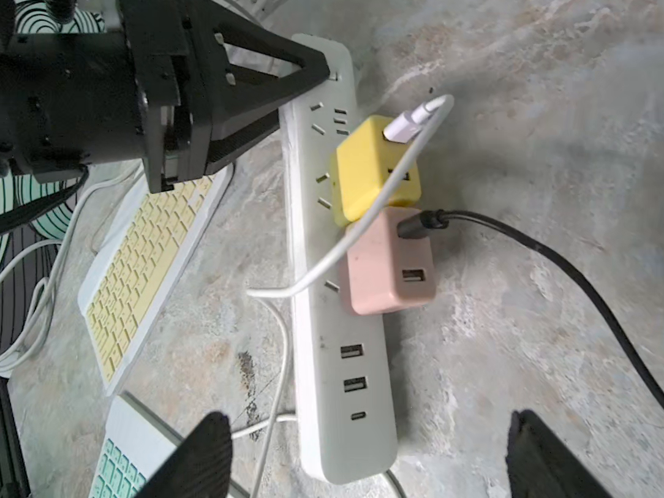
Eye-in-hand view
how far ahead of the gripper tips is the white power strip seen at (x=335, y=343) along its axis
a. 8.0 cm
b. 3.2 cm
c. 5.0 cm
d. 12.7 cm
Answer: a. 8.0 cm
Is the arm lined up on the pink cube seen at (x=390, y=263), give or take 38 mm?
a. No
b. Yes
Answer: b. Yes
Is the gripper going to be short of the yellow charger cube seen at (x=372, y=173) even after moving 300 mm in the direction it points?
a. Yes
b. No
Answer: b. No
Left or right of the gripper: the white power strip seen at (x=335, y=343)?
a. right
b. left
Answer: b. left
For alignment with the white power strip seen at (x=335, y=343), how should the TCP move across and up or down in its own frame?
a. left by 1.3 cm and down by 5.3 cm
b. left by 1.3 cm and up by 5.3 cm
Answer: a. left by 1.3 cm and down by 5.3 cm
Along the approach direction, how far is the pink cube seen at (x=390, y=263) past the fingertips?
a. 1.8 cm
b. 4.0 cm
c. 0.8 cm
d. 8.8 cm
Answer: d. 8.8 cm
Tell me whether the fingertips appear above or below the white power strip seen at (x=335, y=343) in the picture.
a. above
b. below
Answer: b. below
